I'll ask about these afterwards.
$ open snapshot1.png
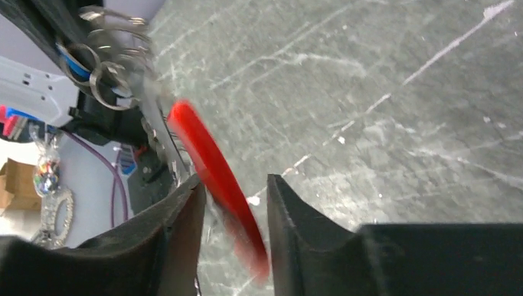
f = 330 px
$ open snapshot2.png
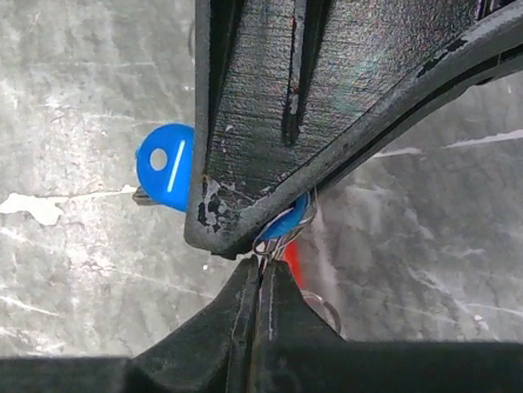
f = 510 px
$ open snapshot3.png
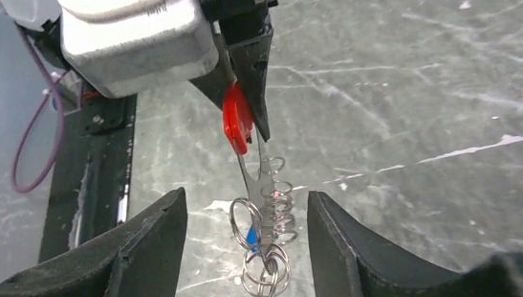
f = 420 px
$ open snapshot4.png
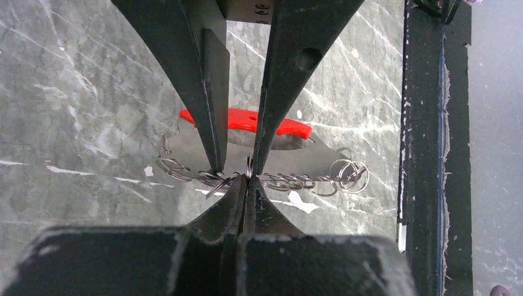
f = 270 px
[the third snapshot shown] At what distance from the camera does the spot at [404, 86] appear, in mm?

454 mm

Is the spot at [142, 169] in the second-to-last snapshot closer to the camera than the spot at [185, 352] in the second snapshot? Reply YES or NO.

NO

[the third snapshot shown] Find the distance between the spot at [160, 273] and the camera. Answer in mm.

110 mm

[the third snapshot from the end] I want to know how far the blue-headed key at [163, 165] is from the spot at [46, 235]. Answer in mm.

143 mm

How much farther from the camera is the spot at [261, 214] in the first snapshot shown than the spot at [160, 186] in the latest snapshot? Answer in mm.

183 mm

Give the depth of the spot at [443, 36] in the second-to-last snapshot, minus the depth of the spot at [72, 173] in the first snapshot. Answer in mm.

-337 mm

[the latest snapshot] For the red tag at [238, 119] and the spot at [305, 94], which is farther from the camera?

the spot at [305, 94]

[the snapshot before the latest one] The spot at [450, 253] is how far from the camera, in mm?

365 mm

